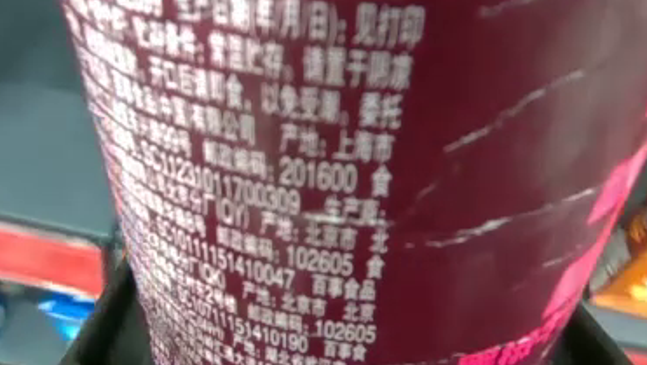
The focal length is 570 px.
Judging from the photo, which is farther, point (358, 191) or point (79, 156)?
point (79, 156)

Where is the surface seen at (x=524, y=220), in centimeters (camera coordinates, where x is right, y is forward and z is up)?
(1.8, 5.3, -0.4)

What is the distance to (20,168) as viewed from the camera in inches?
15.96

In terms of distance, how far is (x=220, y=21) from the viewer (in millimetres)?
43

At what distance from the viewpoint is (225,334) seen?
2.43 inches

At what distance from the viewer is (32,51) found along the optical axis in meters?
0.470

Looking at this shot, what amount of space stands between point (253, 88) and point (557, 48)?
0.023m

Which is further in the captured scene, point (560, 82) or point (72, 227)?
point (72, 227)

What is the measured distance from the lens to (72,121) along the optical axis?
432mm

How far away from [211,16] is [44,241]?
1.285 ft

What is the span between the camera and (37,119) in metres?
0.430

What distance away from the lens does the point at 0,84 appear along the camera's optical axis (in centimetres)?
44.6

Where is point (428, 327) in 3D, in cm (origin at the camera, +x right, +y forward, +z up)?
(1.1, 5.8, -1.5)

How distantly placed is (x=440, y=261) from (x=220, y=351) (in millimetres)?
27

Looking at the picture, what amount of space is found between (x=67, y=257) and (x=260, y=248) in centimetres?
38.1

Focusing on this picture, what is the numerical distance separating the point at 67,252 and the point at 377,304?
0.381 m

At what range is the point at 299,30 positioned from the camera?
0.042 m

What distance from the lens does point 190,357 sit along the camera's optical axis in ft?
0.221

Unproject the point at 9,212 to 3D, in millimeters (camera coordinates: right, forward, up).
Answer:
(-222, 386, -21)
